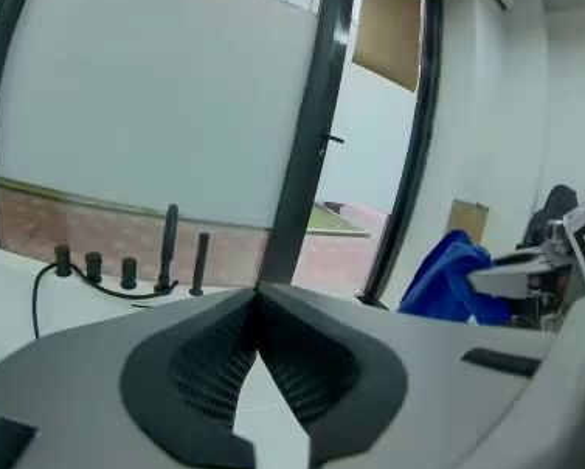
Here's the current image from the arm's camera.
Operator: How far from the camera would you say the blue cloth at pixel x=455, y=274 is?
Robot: 27.1 cm
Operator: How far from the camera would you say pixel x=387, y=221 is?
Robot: 159.4 cm
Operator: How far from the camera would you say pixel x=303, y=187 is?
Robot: 118.4 cm
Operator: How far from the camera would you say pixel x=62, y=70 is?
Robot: 53.1 cm
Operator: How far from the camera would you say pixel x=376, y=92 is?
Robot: 116.5 cm
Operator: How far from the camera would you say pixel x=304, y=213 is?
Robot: 125.4 cm
